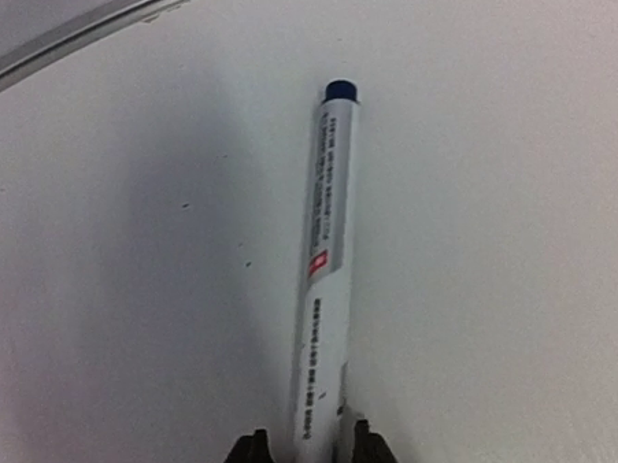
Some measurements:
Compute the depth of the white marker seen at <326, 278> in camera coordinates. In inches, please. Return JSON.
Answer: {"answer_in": 4.2}
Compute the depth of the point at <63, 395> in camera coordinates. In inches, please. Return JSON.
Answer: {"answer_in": 4.1}
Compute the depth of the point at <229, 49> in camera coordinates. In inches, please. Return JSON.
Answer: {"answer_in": 5.4}
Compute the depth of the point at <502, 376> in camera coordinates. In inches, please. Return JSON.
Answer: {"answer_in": 3.9}
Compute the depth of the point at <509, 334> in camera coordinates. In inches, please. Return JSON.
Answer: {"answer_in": 4.0}
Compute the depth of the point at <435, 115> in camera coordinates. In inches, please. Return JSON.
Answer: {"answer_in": 4.9}
